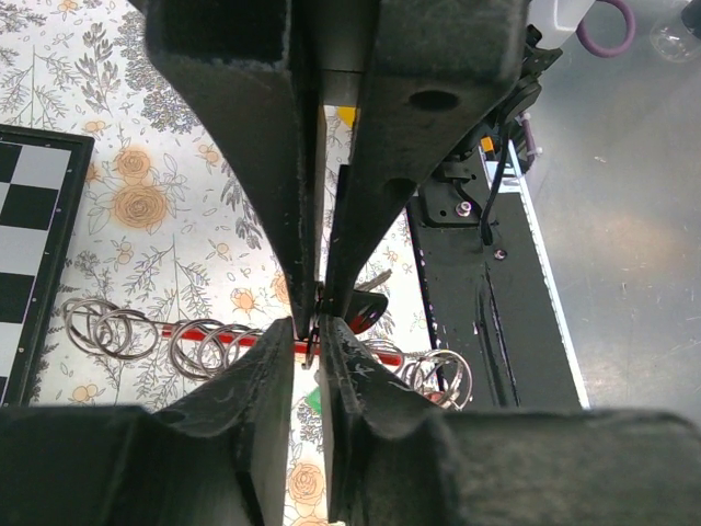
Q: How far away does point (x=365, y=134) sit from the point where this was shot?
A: 8.4 cm
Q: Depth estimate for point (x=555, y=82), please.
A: 56.3 cm
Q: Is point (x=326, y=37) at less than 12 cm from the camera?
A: yes
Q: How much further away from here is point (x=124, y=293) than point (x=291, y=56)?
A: 27.9 cm
